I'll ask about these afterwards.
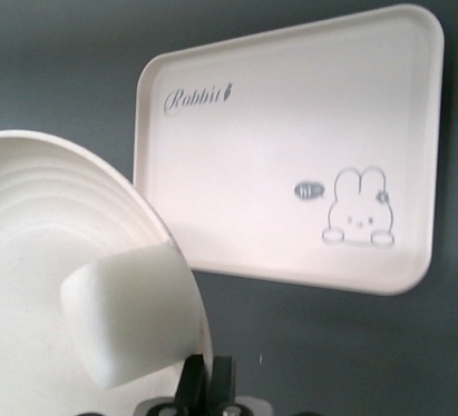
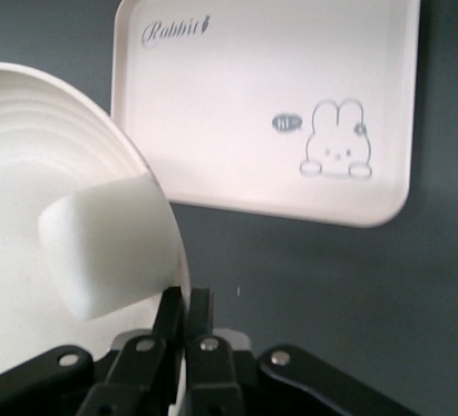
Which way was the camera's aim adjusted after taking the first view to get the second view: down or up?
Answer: down
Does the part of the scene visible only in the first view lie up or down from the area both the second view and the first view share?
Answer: up
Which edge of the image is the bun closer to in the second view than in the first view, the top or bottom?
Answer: top
